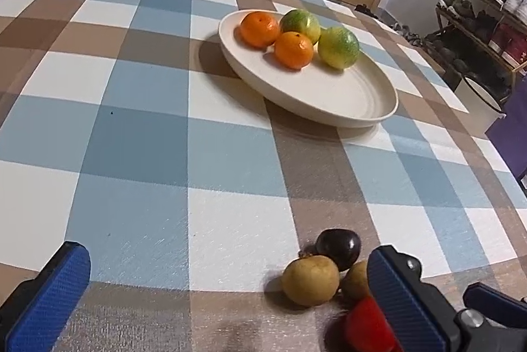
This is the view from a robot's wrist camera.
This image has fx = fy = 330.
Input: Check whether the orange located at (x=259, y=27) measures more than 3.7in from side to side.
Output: no
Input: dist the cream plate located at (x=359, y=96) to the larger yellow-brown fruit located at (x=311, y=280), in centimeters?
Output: roughly 24.9cm
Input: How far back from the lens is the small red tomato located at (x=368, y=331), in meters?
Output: roughly 0.138m
